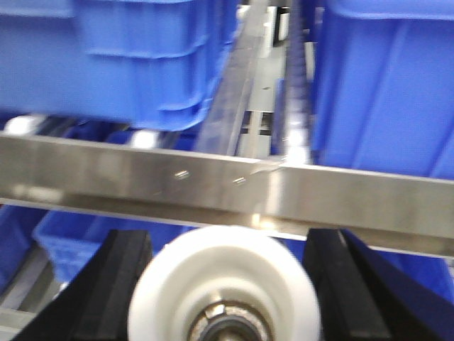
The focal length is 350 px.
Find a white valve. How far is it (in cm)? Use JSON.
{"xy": [225, 285], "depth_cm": 9.9}
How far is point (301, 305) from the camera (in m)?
0.084
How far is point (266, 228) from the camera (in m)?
0.345
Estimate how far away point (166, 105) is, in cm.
35.7
